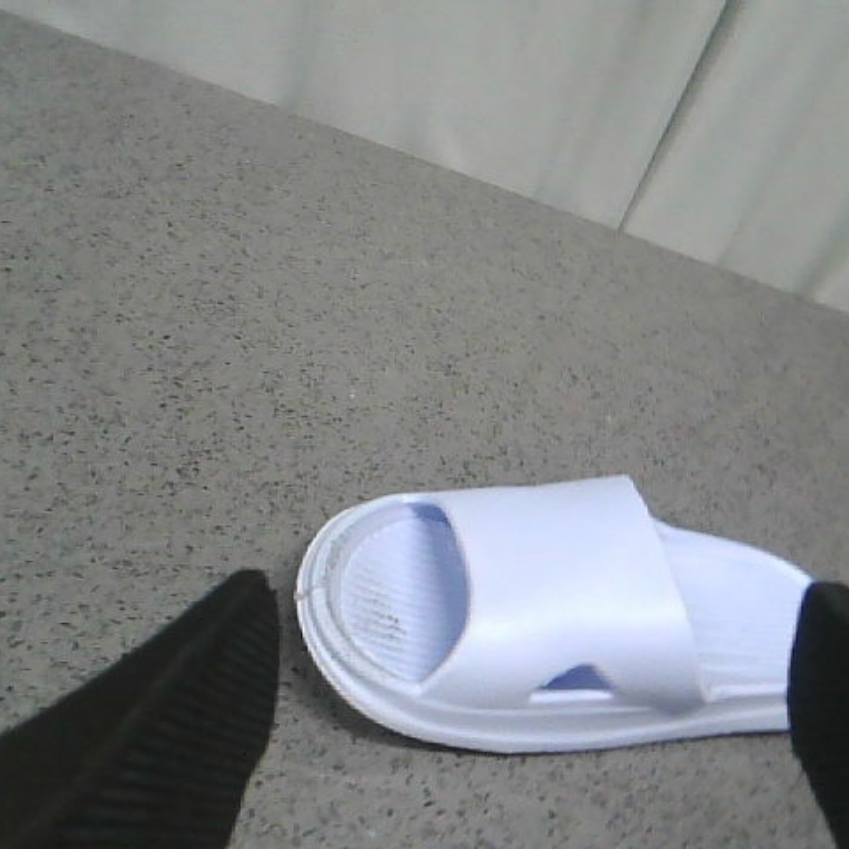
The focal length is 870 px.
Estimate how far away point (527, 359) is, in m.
0.475
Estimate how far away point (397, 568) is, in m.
0.307
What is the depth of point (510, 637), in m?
0.275
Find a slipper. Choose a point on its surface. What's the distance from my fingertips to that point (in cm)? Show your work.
Where the fingertips would meet: pixel (540, 637), depth ~ 11.6 cm
Slipper: pixel (504, 618), depth ~ 27.7 cm
Ahead = object depth - fingertip depth = 27.7 - 11.6 = 16.1 cm
Right of the fingertips ~ -1.2 cm
Down from the fingertips ~ 4.0 cm
Distance = sqrt(ahead**2 + right**2 + down**2) = sqrt(16.1**2 + (-1.2)**2 + 4.0**2) = 16.6 cm
